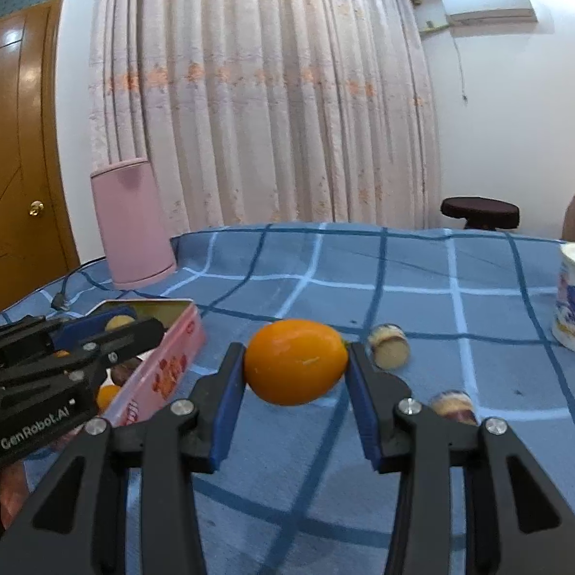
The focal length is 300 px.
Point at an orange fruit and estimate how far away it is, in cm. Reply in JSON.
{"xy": [295, 359], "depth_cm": 10.2}
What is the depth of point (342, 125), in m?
1.521
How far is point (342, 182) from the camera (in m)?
1.595
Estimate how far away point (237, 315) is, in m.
0.363
